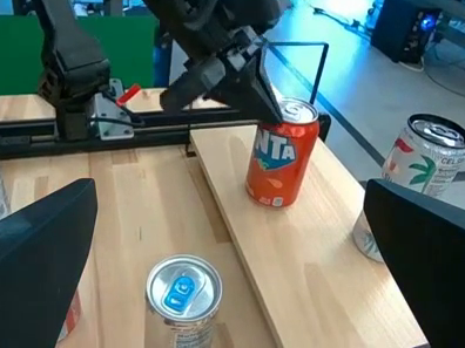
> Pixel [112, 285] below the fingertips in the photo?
yes
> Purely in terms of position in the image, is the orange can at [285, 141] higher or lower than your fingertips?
higher
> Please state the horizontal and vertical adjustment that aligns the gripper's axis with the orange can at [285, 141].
right by 7.5 cm, down by 9.3 cm
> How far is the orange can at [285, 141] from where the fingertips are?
roughly 30.2 cm
